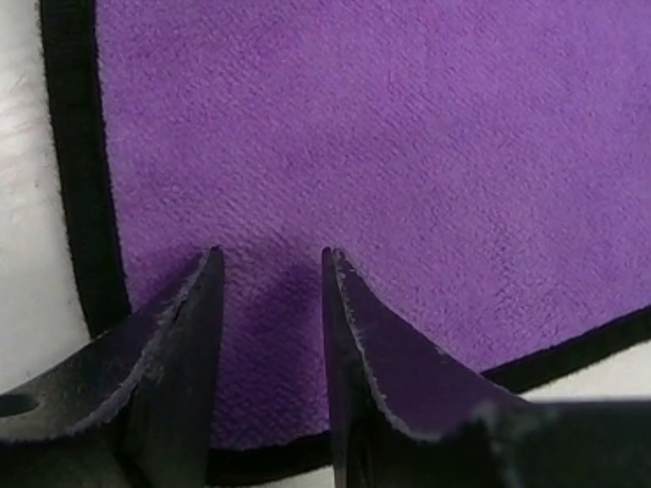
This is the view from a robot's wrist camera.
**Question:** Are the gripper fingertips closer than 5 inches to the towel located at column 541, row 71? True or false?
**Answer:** True.

